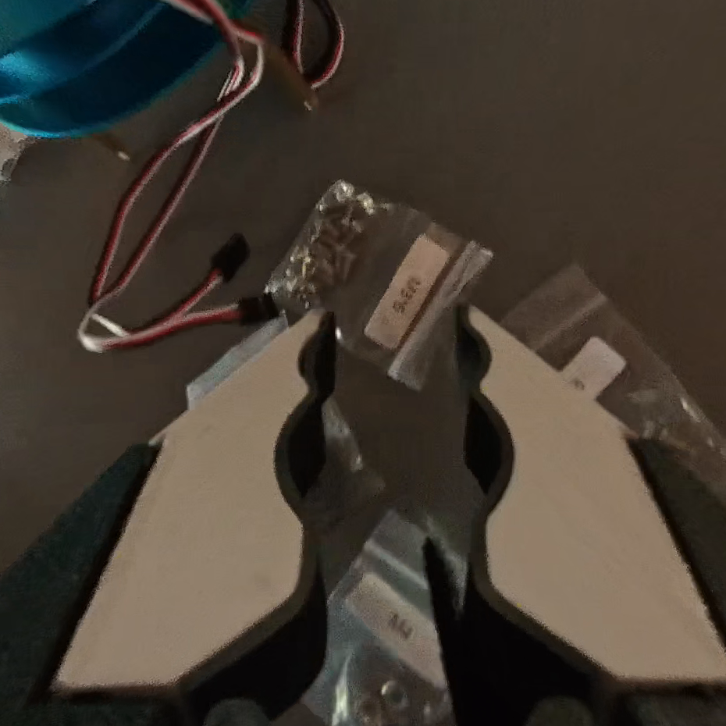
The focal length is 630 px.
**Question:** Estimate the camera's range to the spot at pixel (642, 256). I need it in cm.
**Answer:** 14.5 cm.

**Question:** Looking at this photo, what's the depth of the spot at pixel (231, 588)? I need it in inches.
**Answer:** 2.9 in.

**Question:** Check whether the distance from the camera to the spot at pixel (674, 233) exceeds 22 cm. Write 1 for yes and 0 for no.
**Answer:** 0

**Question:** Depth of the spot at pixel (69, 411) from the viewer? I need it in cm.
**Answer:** 21.4 cm.

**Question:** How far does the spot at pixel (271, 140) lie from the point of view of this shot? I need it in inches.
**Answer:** 7.8 in.

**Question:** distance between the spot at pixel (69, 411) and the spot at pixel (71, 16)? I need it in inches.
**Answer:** 4.9 in.

